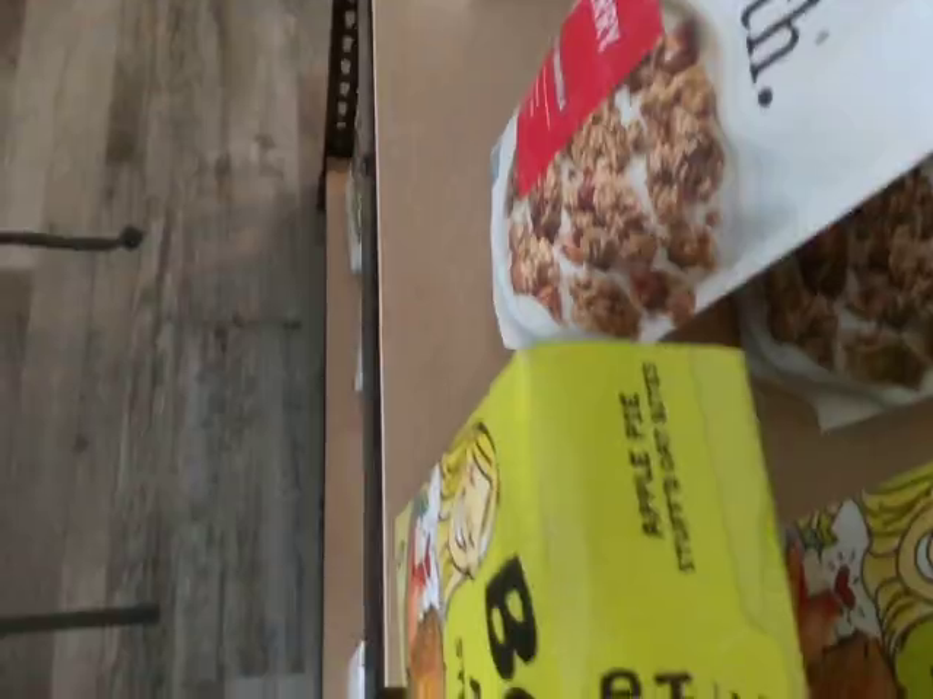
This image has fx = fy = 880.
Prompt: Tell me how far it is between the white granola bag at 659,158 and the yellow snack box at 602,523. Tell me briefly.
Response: Straight line: 127 millimeters.

